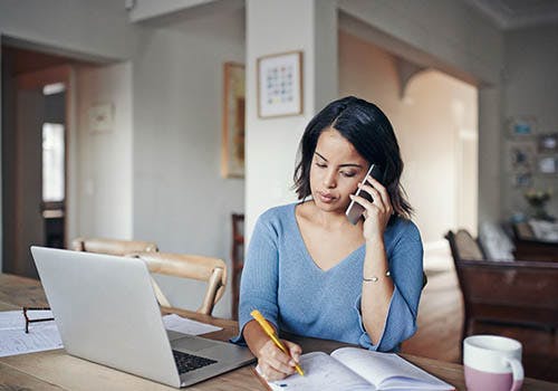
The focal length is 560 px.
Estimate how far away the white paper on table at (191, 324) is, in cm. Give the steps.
Opposite edges: (163, 315), (221, 330)
Physical size ≈ 15.1 cm
Size in the image = √((221 − 163)² + (330 − 315)²) = 60 px
Distance from the camera = focal length × physical size / size in the image = 560 × 15.1 / 60 = 140.9 cm
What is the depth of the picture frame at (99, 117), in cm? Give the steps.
Opposite edges: (101, 102), (101, 133)
Physical size ≈ 22.8 cm
Size in the image = 133 − 102 = 31 px
Distance from the camera = focal length × physical size / size in the image = 560 × 22.8 / 31 = 411.9 cm
